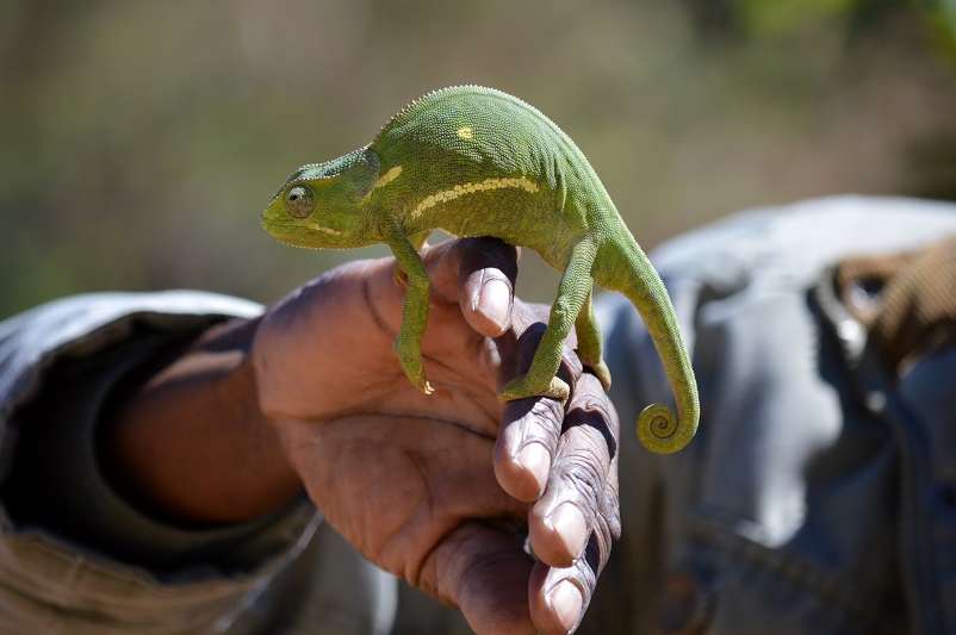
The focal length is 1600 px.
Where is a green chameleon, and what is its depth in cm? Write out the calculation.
Location: (498, 200)
Edges: (355, 150), (695, 383)
Size in pixels = sqrt((695 - 355)^2 + (383 - 150)^2) = 412 px
Real size ≈ 13.0 cm
Depth = focal length * real size / size in pixels = 1600 * 13.0 / 412 = 50.5 cm
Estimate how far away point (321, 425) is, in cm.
56.5
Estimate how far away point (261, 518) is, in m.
0.653
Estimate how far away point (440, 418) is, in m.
0.546
